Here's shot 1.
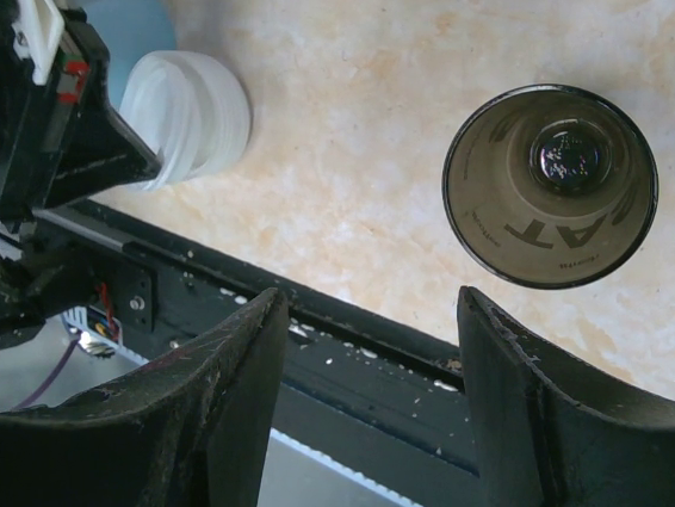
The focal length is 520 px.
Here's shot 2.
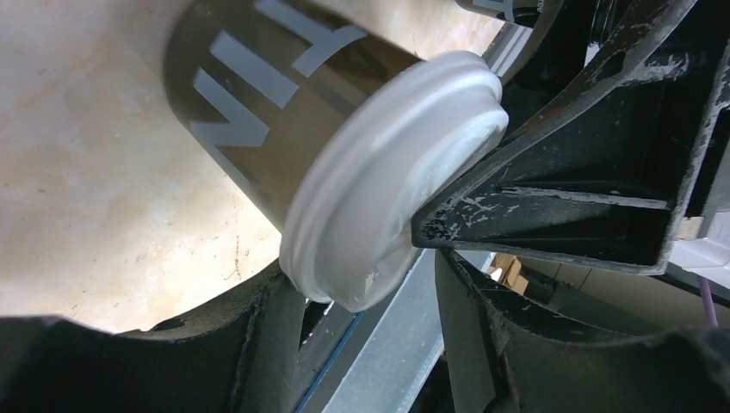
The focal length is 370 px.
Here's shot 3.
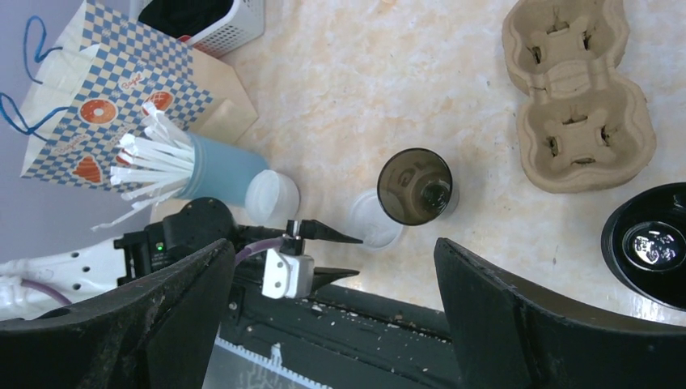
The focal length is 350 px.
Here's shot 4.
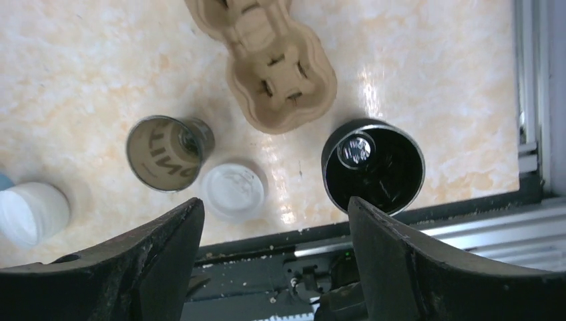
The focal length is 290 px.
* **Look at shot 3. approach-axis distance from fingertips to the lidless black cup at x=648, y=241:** 0.094 m
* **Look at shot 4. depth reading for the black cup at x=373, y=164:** 0.342 m
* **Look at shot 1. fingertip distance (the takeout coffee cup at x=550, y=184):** 0.190 m
